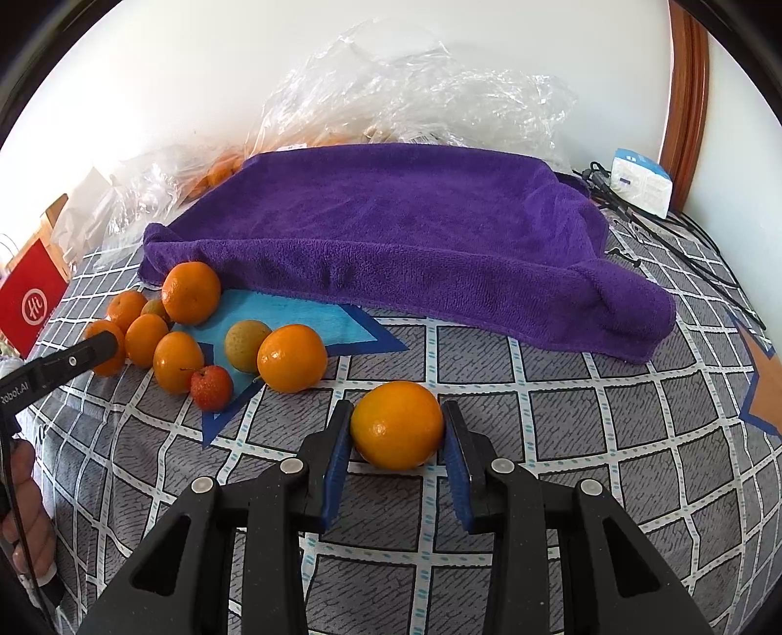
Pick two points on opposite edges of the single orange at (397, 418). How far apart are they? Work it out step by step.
True span ≈ 3.3 cm
Edges: (397, 380), (397, 470)
Apparent span = 470 − 380 = 90 px
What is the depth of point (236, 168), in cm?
36.3
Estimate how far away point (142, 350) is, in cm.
13.7
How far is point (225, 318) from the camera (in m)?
0.173
